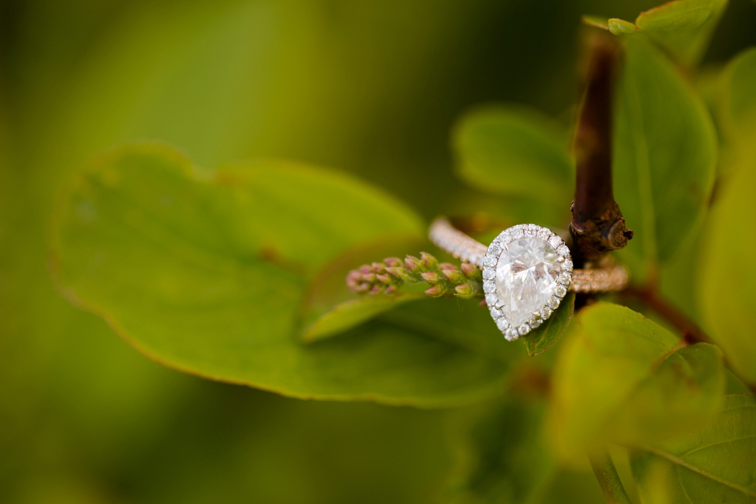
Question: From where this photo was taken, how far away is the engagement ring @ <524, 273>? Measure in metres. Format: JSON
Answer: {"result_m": 0.065}

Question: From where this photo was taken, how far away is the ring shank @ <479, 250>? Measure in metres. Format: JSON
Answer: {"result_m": 0.073}

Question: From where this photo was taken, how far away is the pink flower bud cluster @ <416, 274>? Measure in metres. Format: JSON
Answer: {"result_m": 0.064}

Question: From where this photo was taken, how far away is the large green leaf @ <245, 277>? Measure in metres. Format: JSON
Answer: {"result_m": 0.086}

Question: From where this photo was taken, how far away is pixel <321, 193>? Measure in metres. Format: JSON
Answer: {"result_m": 0.092}

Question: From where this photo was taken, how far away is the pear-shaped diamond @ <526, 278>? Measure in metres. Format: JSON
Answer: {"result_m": 0.065}

